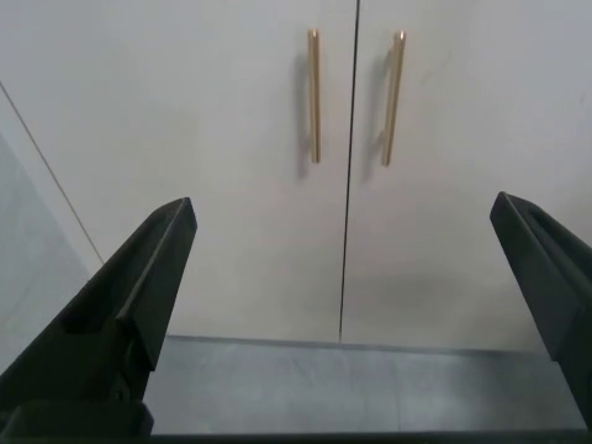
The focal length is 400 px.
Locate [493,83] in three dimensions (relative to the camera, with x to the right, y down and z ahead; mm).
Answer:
(205, -143, 405)

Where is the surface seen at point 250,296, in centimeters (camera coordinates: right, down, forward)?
(-7.5, 12.8, 68.8)

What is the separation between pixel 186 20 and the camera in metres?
0.388

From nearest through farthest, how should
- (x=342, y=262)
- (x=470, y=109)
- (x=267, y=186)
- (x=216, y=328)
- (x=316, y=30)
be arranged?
(x=316, y=30), (x=470, y=109), (x=267, y=186), (x=342, y=262), (x=216, y=328)

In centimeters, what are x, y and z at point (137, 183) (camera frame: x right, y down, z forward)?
(-20.5, -5.0, 53.3)

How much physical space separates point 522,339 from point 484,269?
23.7 centimetres

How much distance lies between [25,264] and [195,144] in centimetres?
29.2

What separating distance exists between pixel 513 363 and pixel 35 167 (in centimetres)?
94.7

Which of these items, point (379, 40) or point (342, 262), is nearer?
point (379, 40)

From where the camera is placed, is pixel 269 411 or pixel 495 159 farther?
pixel 269 411

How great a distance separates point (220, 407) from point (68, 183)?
532mm

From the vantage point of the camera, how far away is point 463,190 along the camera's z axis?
1.657 ft

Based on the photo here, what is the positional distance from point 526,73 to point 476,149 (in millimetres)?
97

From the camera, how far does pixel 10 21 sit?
1.327ft

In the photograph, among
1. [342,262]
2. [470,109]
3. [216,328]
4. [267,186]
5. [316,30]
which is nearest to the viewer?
[316,30]

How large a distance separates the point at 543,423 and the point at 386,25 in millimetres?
801

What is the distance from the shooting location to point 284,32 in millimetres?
389

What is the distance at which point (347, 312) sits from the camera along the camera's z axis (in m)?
0.707

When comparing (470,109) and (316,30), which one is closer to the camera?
(316,30)

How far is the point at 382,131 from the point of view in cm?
45.7

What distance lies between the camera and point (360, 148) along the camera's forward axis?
47.4cm

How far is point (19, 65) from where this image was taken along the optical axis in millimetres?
436

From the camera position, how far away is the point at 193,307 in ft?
2.352
